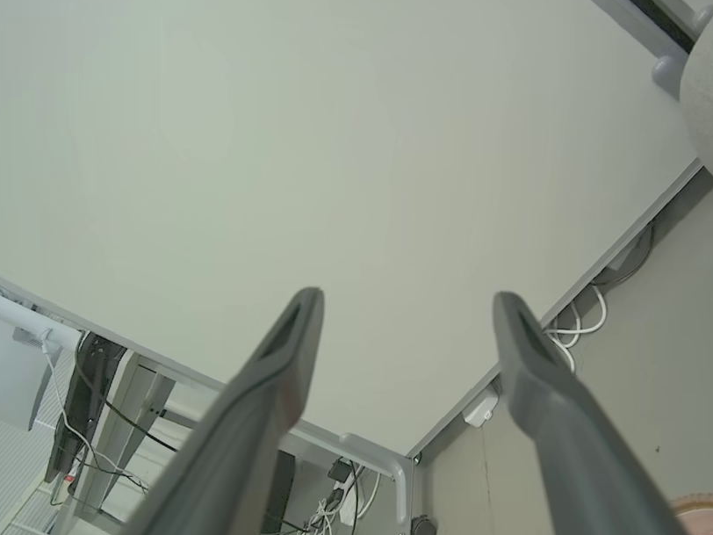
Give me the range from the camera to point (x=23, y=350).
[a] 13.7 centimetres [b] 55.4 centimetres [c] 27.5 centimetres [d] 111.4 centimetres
[d] 111.4 centimetres

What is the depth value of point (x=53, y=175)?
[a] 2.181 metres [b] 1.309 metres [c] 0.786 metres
[c] 0.786 metres

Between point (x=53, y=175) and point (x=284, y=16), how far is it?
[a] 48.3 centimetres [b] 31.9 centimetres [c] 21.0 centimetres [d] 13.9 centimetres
[a] 48.3 centimetres

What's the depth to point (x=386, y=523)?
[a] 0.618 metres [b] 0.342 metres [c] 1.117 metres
[c] 1.117 metres

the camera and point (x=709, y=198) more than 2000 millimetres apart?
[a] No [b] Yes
[a] No

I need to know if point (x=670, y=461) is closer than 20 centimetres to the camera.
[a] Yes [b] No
[b] No

